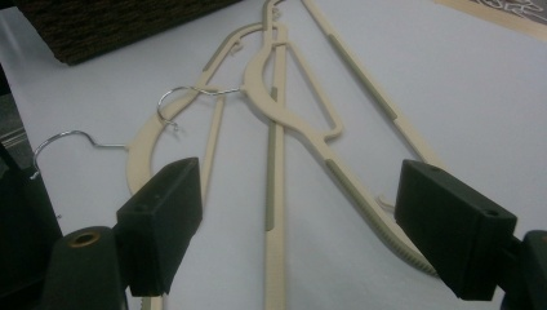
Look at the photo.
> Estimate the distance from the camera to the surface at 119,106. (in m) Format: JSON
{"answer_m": 0.272}
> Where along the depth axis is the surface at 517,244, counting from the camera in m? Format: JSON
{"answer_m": 0.065}
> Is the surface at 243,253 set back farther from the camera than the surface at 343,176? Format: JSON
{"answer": false}
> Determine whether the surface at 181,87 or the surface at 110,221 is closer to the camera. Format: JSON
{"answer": "surface at 110,221"}
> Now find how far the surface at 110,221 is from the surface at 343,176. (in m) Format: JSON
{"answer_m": 0.172}
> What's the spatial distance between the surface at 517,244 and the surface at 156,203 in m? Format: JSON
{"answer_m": 0.087}
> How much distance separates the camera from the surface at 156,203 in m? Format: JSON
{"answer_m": 0.069}
